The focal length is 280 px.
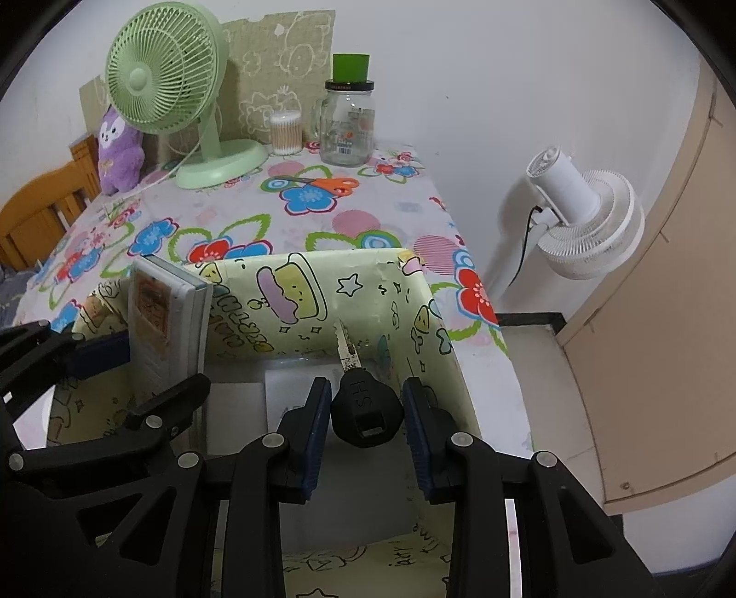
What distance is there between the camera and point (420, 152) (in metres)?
0.518

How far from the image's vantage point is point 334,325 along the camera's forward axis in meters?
0.162

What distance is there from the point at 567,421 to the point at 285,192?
1.246 metres

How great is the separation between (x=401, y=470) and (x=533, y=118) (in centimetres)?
68.8

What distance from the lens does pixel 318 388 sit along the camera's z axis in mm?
108

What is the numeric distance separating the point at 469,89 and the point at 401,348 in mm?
558

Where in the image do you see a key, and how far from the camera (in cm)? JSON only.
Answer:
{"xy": [364, 405], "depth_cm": 11.2}

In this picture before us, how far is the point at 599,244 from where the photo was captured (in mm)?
377

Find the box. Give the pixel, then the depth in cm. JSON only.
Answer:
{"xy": [299, 290], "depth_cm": 14.2}

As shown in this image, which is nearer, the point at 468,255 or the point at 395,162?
the point at 468,255

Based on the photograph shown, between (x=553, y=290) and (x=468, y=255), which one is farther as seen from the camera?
(x=553, y=290)

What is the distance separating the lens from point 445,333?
0.363 ft

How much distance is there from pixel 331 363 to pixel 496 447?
0.436 feet

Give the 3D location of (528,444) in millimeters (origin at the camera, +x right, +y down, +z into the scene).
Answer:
(124, 98, 173)

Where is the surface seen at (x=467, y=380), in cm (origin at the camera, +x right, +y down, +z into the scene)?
(7.8, 5.0, 20.5)

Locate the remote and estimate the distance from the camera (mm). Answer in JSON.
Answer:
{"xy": [168, 318], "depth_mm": 98}

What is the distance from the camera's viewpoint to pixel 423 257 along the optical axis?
0.933ft

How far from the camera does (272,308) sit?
0.147 metres

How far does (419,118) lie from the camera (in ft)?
1.497

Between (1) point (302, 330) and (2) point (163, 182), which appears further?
(2) point (163, 182)
